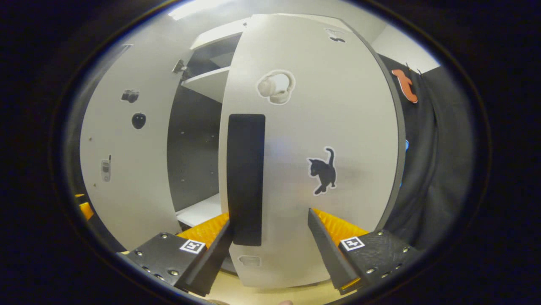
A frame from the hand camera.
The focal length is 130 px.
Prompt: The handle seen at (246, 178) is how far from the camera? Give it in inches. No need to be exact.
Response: 4 in

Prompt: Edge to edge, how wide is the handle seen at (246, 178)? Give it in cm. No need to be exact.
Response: 3 cm

